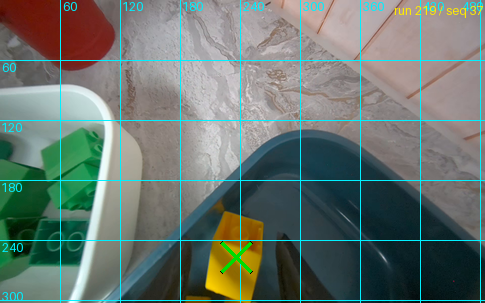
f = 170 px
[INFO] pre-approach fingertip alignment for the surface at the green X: Right 5 millimetres and down 22 millimetres.
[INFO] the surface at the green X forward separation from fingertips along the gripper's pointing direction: 8 millimetres.
